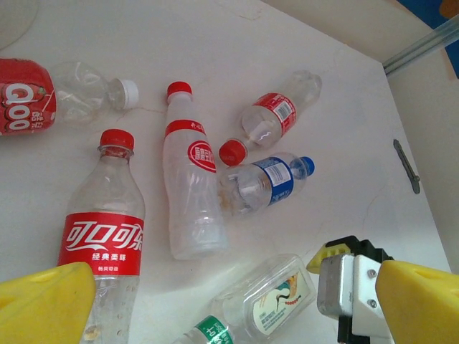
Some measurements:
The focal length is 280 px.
- Would a gripper entering from the right border of the photo reach the red-labelled cola bottle at pixel [101, 240] sooner than one entering from the left border?
= no
- Which way should the gripper move sideways to back away from the red-labelled cola bottle at pixel [101, 240], right or left, from the camera's view?
= right
- If an editor dragged the two together until they overlapped, respecting occlusion by depth, which of the red cap at pixel [232, 152] or the red-labelled cola bottle at pixel [101, 240] would stay fully visible?
= the red-labelled cola bottle
